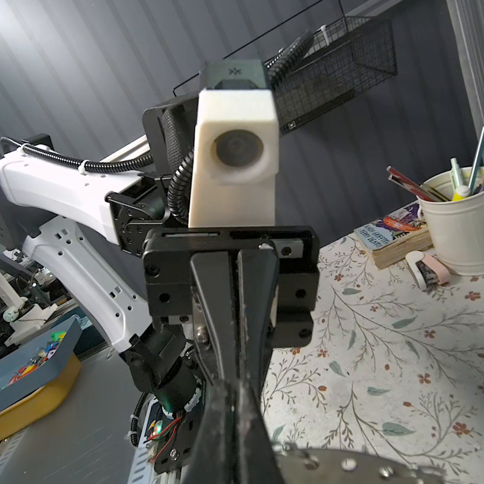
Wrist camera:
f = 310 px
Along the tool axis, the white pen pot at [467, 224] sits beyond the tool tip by 28.9 centimeters.
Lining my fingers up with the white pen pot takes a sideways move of 30.8 centimeters right.
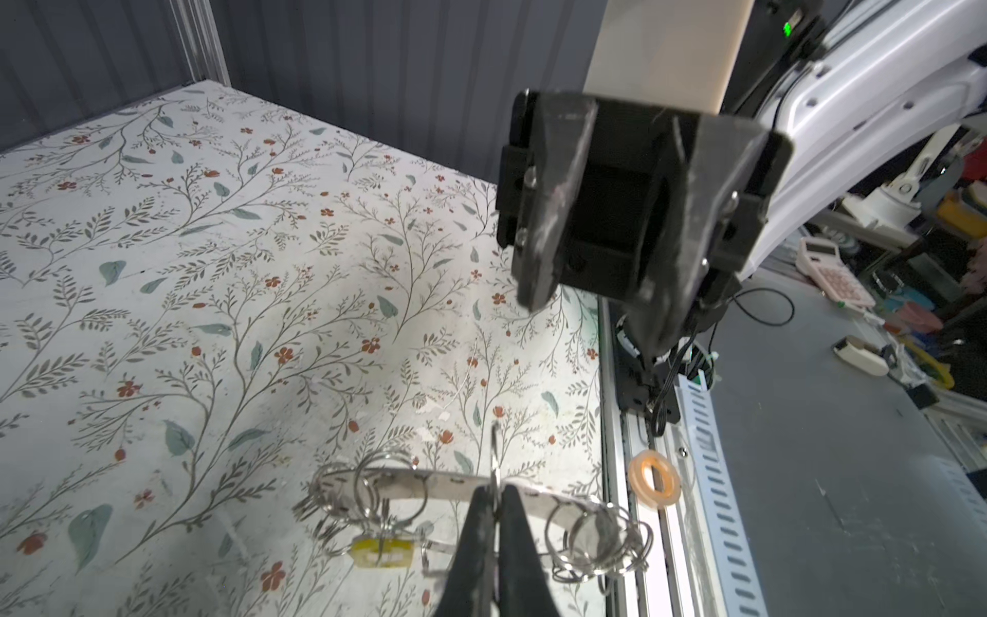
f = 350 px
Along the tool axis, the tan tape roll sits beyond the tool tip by 17.8 centimeters.
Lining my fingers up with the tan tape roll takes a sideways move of 15.6 centimeters right.
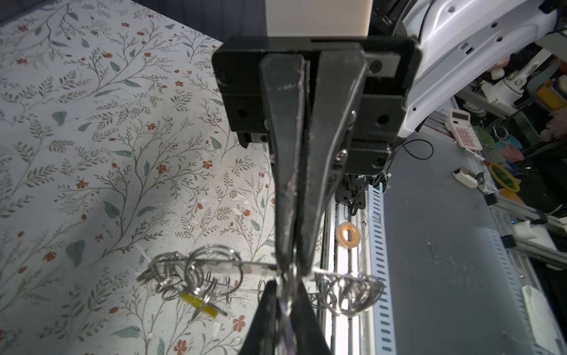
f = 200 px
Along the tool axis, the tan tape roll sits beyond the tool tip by 25.3 centimeters.
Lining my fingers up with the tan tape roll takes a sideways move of 12.8 centimeters right.
